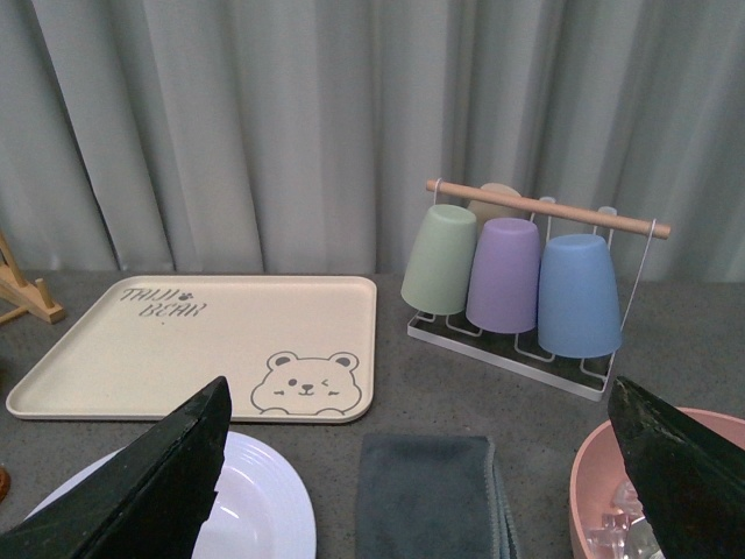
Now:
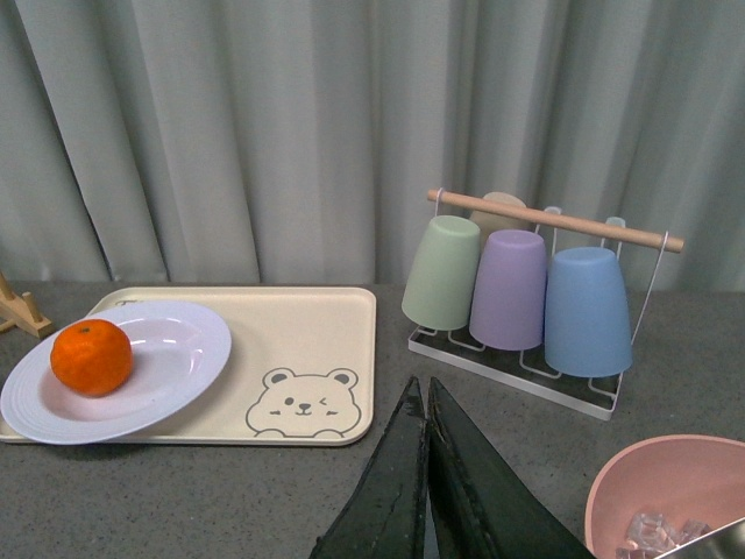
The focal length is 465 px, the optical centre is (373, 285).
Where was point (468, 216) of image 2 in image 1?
[466, 205]
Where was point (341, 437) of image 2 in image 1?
[342, 415]
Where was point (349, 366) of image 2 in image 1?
[350, 350]
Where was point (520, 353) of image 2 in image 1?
[515, 337]
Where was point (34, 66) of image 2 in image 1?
[46, 60]
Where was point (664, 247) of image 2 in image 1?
[651, 233]
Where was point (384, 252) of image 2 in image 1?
[385, 242]
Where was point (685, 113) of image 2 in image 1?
[676, 107]
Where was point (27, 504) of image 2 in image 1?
[44, 476]
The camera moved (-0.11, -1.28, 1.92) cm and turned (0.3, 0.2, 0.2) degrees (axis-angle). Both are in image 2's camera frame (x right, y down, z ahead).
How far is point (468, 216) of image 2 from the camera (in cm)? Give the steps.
In image 1: (466, 205)
Lens distortion: small
With the camera's turn undone = (466, 205) rotated by (-0.3, -0.2, -0.2) degrees = (464, 207)
Parallax in y = 207 − 216 = -9 px, too small to triangulate
Estimated depth ≈ 54.9 cm
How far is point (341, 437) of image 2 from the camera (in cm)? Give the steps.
In image 1: (342, 415)
Lens distortion: small
With the camera's turn undone = (342, 415) rotated by (-0.3, -0.2, -0.2) degrees = (341, 418)
Parallax in y = 418 − 437 = -19 px
Pixels from centre = 418 − 285 = 133 px
Depth = (focal length × move down − pixels from centre × move ahead) / parallax = (465 × (-1.28) − 133 × 1.92) / (-19) = (-595.2 − 255.36) / (-19) = -850.56 / (-19) = 44.8 cm
